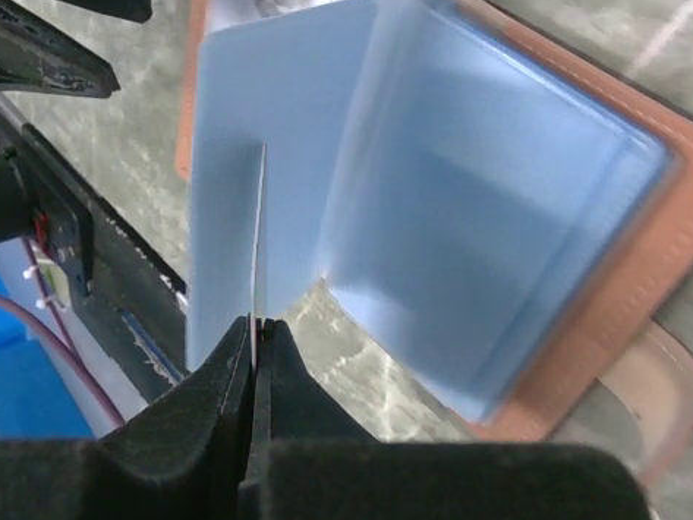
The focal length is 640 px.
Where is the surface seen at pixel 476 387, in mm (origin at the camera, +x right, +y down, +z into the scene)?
(34, 34, 173)

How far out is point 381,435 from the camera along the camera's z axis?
23.4 cm

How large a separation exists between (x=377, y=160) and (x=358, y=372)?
0.09 meters

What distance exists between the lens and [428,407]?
0.21 m

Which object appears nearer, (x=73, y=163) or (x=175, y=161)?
(x=175, y=161)

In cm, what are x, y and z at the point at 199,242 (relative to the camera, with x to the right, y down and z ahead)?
(-3.9, -0.5, 16.6)

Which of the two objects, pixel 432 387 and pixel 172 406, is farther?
pixel 432 387

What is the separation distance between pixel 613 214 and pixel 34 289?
1.749 feet

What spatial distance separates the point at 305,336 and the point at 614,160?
0.15m

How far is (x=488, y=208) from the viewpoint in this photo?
151 millimetres

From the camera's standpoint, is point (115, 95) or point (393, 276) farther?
point (115, 95)

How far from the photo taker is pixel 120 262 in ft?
1.24

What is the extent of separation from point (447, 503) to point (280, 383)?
0.07 m

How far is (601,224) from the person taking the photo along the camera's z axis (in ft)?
0.44

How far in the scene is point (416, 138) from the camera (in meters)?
0.16

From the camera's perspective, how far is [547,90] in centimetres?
13.3

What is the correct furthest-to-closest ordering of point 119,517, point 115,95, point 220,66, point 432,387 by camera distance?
point 115,95 > point 432,387 > point 220,66 > point 119,517

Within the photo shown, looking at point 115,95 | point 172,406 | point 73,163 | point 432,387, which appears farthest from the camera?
point 73,163

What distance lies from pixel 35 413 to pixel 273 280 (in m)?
0.48

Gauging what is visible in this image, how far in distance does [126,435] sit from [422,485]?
0.06m

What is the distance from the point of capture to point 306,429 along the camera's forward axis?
0.08 m

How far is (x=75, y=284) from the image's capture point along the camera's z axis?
17.16 inches

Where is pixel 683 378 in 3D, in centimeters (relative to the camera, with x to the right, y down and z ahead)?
(7.2, 2.6, 14.4)
